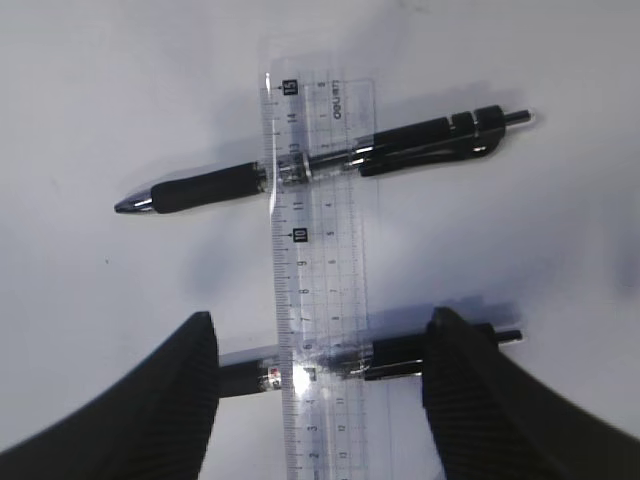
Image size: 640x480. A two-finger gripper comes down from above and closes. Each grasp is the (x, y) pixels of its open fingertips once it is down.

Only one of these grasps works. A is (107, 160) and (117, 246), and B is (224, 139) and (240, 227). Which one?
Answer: B

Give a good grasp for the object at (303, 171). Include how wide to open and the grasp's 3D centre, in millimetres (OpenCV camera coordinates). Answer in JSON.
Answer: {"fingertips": [[358, 68], [390, 237]], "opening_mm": 60, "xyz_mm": [18, -23, 172]}

